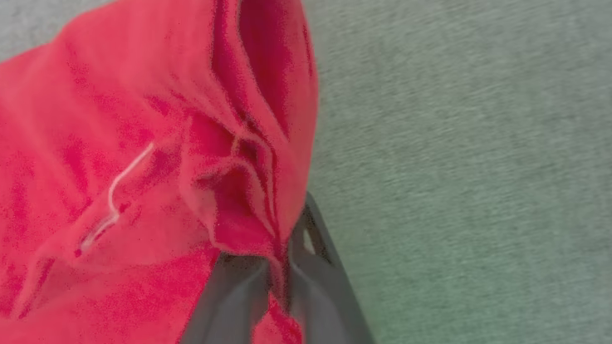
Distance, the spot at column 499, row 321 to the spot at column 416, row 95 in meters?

0.077 m

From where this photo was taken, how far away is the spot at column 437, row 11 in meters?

0.130 m

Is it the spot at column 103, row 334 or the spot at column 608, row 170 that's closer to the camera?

the spot at column 608, row 170

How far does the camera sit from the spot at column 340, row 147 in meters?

0.140 m

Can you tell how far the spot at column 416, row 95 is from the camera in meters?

0.134 m

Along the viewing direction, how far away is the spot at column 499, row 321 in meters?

0.140 m

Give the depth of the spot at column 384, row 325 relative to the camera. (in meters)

0.145 m

